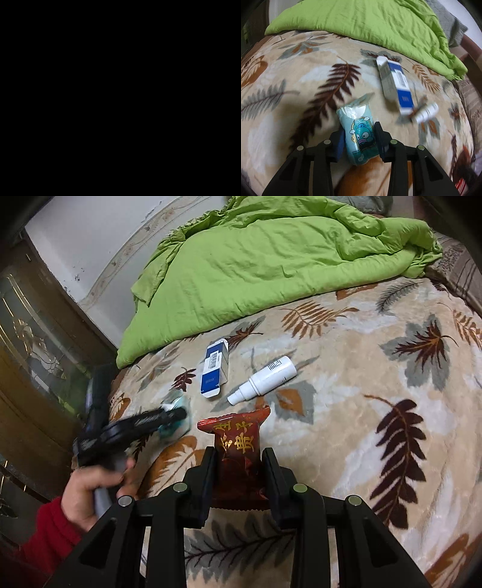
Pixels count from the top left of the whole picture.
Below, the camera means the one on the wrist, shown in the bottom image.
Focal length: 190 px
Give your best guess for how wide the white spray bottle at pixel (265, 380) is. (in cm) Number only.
3.0
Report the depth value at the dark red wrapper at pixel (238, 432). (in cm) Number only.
11.1
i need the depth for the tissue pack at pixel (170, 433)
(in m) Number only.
0.293
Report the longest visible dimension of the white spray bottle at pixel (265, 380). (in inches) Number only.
3.9
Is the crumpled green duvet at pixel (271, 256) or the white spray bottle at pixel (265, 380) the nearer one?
white spray bottle
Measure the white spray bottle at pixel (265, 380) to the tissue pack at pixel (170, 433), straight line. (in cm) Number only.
17.7
